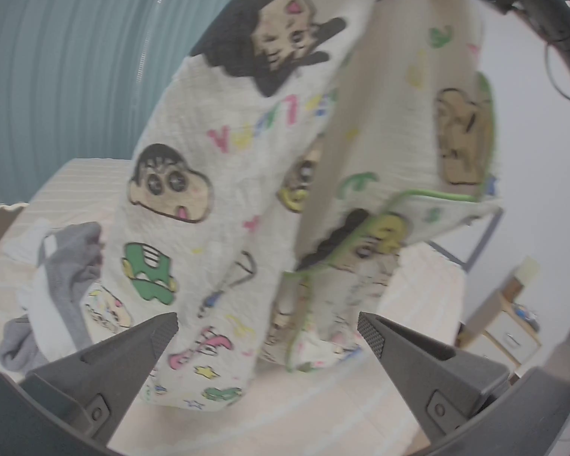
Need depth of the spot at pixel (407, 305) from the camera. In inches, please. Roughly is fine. 21 in
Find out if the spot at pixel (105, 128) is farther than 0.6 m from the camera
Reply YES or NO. YES
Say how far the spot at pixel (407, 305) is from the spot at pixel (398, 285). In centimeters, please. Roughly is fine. 9 cm
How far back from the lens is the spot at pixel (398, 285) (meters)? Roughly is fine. 0.61 m
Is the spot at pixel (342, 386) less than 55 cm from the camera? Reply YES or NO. YES
